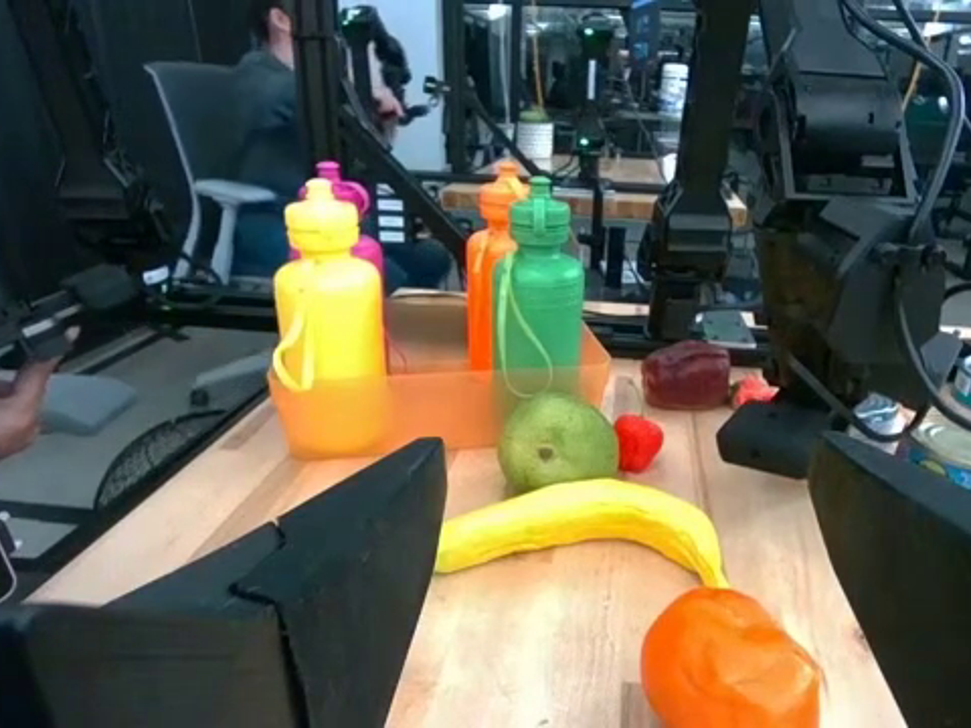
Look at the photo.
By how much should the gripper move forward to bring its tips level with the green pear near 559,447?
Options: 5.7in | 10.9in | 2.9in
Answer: 10.9in
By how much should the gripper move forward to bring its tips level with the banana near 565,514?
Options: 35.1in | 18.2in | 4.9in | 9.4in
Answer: 9.4in
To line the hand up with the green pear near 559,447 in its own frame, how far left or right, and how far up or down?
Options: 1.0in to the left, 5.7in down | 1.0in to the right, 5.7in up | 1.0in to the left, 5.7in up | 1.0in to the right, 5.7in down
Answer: 1.0in to the left, 5.7in down
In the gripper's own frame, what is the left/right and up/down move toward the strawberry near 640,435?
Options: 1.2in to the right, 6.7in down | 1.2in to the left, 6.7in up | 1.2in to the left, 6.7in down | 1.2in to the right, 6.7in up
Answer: 1.2in to the right, 6.7in down
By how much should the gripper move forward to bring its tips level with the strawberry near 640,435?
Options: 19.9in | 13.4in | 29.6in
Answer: 13.4in
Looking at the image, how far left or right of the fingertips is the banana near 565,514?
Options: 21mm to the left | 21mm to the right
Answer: 21mm to the left
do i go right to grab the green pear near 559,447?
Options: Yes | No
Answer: No
